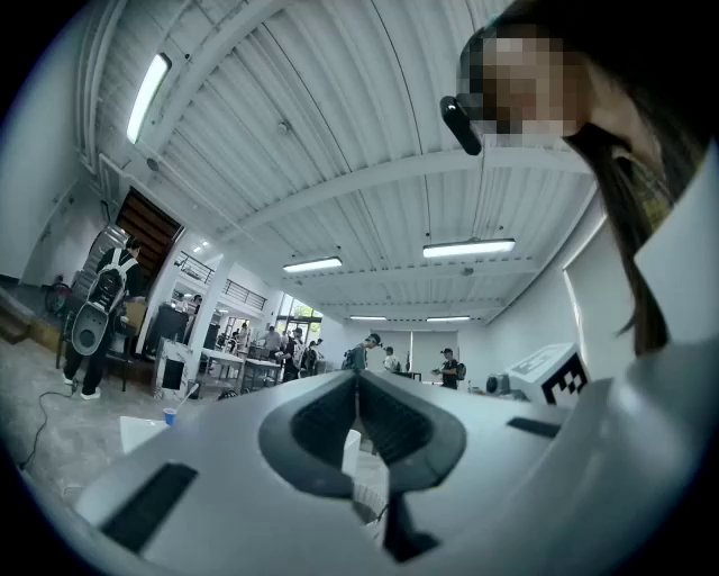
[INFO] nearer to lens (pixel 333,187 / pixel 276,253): pixel 333,187
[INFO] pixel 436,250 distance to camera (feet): 6.4
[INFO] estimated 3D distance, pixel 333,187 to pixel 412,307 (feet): 12.2
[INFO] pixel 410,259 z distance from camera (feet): 9.1
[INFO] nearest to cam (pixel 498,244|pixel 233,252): pixel 498,244
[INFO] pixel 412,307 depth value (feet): 14.6
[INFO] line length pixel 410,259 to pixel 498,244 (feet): 4.5
